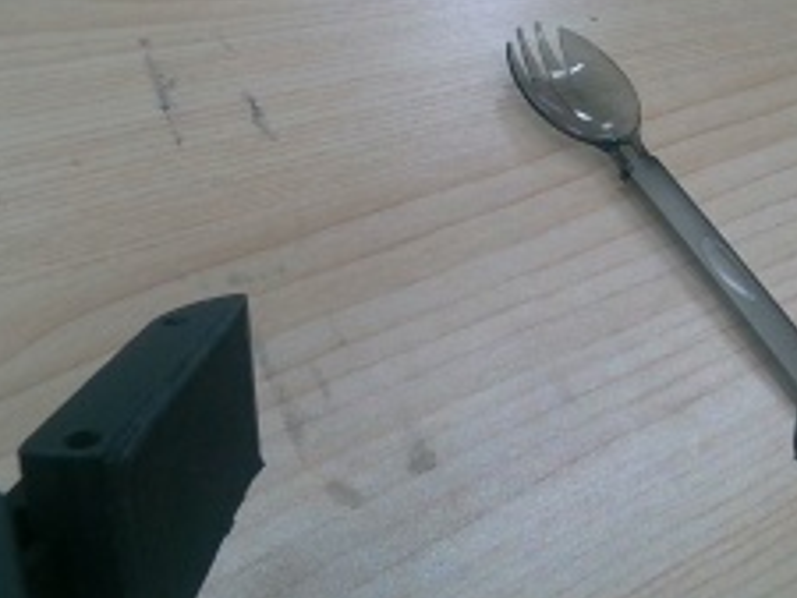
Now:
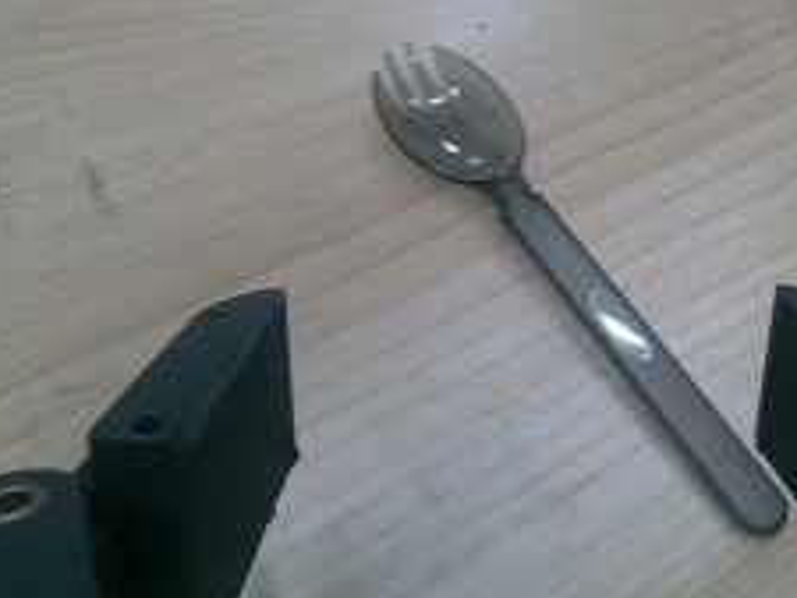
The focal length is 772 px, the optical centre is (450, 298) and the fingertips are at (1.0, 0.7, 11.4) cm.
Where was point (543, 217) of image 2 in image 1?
[659, 176]
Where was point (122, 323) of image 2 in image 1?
[286, 230]
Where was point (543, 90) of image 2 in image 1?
[648, 77]
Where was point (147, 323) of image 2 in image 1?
[308, 232]
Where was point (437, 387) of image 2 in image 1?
[567, 308]
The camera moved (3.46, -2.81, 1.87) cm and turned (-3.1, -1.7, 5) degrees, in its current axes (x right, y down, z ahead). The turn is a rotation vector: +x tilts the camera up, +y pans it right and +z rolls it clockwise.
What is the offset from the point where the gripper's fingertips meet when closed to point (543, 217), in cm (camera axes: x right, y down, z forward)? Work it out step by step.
In image 1: (659, 176)
Lens distortion: small
Corrected for the turn = (659, 176) rotated by (3.1, 1.7, -5) degrees = (673, 112)
Parallax in x = 673 - 543 = 130 px
Pixels from centre = 673 - 450 = 223 px
Depth = (focal length * move right - pixels from centre * move ahead) / parallax = (772 * 3.46 - 223 * 1.87) / 130 = (2671.12 - 417.01) / 130 = 2254.11 / 130 = 17.3 cm
Right of the camera = (x - centre x) * depth / focal length = (543 - 450) * 17.3 / 772 = 2.1 cm
Down from the camera = (y - centre y) * depth / focal length = (217 - 298) * 17.3 / 772 = -1.8 cm
Offset = (right, down, depth) - fingertips = (2.1, -1.8, 17.3) - (1.0, 0.7, 11.4) = (1.1, -2.5, 5.9) cm
Between the fingers? no
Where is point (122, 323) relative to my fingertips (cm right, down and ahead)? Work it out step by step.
In image 1: (286, 230)
Lens distortion: small
Corrected for the turn = (286, 230) rotated by (3.1, 1.7, -5) degrees = (302, 202)
Parallax in x = 302 - 122 = 180 px
Pixels from centre = 302 - 450 = -148 px
Depth = (focal length * move right - pixels from centre * move ahead) / parallax = (772 * 3.46 - (-148) * 1.87) / 180 = (2671.12 - (-276.76)) / 180 = 2947.88 / 180 = 16.4 cm
Right of the camera = (x - centre x) * depth / focal length = (122 - 450) * 16.4 / 772 = -7.0 cm
Down from the camera = (y - centre y) * depth / focal length = (323 - 298) * 16.4 / 772 = 0.5 cm
Offset = (right, down, depth) - fingertips = (-7.0, 0.5, 16.4) - (1.0, 0.7, 11.4) = (-8.0, -0.2, 5.0) cm
Between the fingers? no
